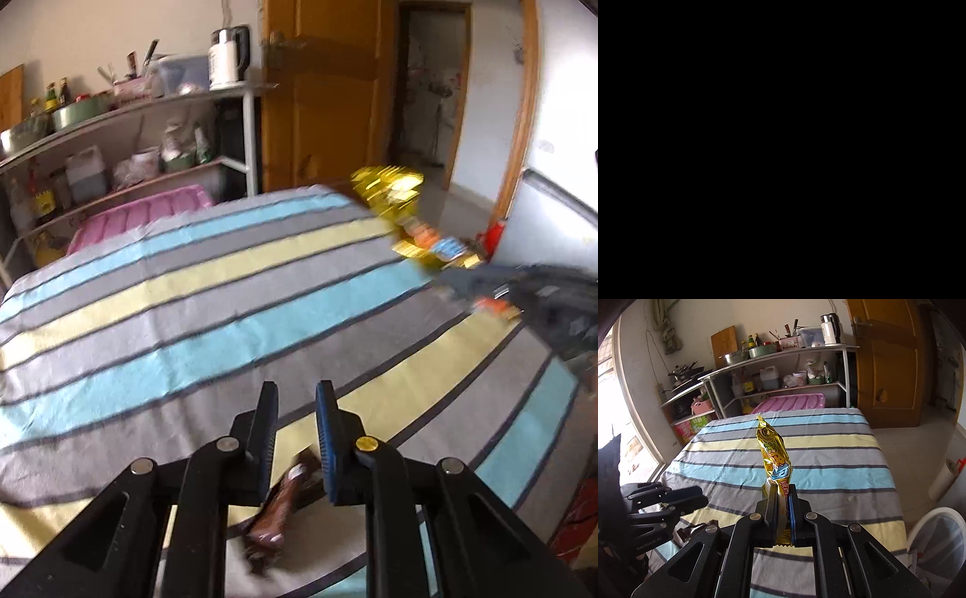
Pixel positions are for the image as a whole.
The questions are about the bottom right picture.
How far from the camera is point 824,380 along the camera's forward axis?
106.0 cm

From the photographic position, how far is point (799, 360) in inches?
43.42

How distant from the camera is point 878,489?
0.578ft

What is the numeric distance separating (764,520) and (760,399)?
1356 millimetres

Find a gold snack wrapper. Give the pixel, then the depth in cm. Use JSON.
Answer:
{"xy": [773, 451], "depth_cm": 12.6}

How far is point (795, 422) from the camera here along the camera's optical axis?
383 mm

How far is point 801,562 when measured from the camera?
130 mm

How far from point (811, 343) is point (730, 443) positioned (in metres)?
1.00

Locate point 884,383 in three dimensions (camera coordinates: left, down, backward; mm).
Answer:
(-829, -562, -806)

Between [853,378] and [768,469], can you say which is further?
[853,378]

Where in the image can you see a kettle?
(830,329)

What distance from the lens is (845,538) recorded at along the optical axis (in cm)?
6.1

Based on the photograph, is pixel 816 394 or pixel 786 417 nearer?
pixel 786 417

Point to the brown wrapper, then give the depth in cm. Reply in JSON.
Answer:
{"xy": [690, 531], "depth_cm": 17.3}

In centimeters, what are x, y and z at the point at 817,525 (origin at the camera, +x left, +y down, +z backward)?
(-2.0, 3.9, -6.9)

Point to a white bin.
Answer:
(919,529)

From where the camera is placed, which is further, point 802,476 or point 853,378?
point 853,378

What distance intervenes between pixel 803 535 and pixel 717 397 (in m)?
1.16

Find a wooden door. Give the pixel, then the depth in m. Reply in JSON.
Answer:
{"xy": [887, 368], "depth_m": 0.713}

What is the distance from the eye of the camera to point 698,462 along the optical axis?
0.34 metres

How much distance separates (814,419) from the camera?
372 millimetres

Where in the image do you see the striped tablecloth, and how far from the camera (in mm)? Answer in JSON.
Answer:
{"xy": [827, 460], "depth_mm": 249}

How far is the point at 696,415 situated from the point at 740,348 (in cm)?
75.7
